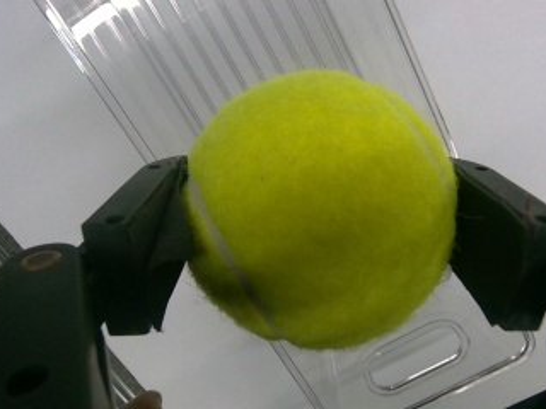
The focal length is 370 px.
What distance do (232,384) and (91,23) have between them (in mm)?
225

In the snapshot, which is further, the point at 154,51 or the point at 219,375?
the point at 219,375

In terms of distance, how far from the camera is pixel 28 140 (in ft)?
0.66

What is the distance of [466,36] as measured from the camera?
18.6 centimetres

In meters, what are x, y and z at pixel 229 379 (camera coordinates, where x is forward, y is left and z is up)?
(0.245, 0.028, -0.115)

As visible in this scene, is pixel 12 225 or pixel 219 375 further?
pixel 219 375

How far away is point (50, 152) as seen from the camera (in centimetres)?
20.3

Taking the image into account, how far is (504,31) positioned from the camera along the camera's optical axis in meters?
0.18

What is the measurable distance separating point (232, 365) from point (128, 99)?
17.3 centimetres

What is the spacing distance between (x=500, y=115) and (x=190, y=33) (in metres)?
0.17

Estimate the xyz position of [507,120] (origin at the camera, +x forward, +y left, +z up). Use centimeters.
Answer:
(19.8, -13.1, 4.7)

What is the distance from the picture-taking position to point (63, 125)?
0.20 m

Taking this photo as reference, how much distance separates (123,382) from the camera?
0.24 m

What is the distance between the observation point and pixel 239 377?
0.802ft

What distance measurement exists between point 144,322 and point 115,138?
0.15 meters

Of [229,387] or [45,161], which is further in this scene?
[229,387]

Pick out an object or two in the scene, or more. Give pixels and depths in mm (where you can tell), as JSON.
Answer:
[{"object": "ball", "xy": [321, 208]}, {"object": "tray", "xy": [412, 358], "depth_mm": 242}]

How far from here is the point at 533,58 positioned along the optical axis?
0.619 feet
